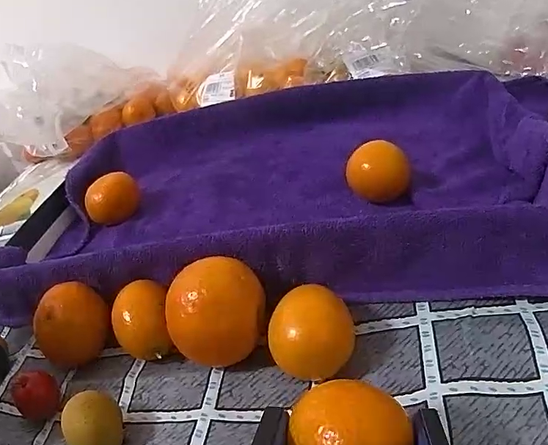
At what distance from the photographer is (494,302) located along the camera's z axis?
165 mm

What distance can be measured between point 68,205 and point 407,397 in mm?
294

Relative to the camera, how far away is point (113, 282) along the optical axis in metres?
0.207

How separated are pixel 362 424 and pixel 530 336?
0.090 meters

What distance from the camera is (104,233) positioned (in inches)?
11.85

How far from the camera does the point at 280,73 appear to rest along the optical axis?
43.5 centimetres

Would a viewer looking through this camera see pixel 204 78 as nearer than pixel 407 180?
No

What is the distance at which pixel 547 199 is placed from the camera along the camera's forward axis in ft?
0.561

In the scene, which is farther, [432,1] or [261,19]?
[261,19]

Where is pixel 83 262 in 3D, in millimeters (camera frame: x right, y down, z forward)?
(-96, 16, 212)

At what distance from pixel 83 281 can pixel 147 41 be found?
445 mm

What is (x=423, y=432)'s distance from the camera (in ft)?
0.302

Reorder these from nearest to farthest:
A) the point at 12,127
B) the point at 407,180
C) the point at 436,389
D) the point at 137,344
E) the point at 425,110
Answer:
the point at 436,389 < the point at 137,344 < the point at 407,180 < the point at 425,110 < the point at 12,127

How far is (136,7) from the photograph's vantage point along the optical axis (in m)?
0.534

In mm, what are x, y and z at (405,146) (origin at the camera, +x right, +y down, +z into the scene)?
(85, -52, 289)

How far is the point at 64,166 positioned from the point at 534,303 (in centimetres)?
51.0

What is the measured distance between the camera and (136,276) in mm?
203
